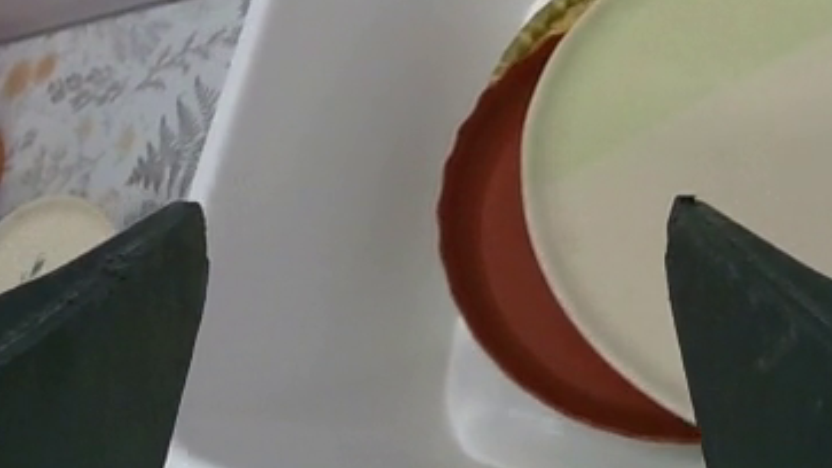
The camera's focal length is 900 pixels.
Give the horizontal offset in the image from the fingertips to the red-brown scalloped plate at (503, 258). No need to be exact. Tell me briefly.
That's 2 cm to the right.
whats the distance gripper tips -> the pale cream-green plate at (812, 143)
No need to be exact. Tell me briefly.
Looks like 21 cm.
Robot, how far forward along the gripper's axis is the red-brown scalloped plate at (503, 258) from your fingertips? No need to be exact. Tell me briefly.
That'd be 9 cm.
